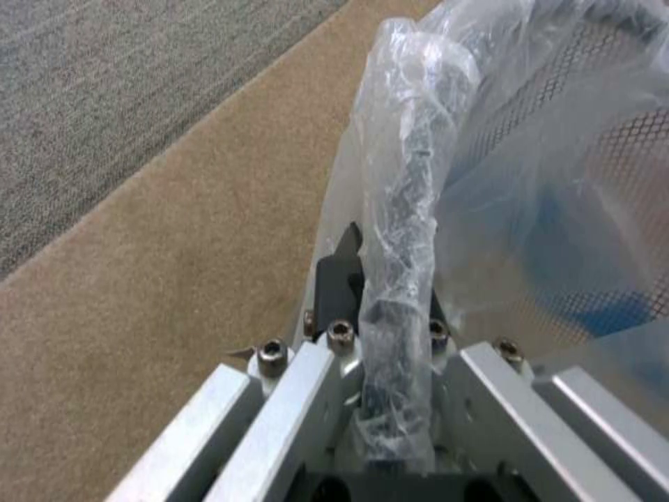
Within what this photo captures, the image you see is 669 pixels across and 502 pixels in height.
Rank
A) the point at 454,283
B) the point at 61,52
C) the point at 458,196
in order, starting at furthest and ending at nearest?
1. the point at 61,52
2. the point at 454,283
3. the point at 458,196

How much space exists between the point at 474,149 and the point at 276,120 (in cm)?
34.5

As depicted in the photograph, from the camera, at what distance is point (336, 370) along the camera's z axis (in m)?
0.090

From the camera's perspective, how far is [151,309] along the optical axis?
1.090 feet

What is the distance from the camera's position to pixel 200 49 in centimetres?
49.9

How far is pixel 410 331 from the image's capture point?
97 mm

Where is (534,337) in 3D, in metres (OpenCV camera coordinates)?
(0.130, 0.041, 0.221)

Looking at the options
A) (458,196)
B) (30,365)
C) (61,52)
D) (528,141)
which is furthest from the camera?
(61,52)

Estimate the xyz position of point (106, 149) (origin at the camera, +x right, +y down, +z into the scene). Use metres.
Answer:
(-0.281, -0.096, 0.402)

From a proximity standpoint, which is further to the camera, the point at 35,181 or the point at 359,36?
the point at 359,36

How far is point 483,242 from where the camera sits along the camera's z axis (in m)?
0.209

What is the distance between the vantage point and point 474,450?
0.085 m

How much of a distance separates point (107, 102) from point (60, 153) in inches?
3.09

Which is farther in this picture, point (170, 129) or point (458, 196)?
point (170, 129)

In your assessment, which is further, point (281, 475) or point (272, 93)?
point (272, 93)

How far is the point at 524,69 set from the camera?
13.7cm

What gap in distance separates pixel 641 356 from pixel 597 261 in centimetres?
4.3

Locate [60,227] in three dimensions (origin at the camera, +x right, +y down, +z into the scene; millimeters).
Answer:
(-299, -22, 354)

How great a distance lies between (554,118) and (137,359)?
0.351 m

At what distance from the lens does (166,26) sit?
0.506 m

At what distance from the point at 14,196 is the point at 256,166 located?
0.852ft

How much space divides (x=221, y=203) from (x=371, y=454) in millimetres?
344

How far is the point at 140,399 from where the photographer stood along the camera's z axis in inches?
11.77
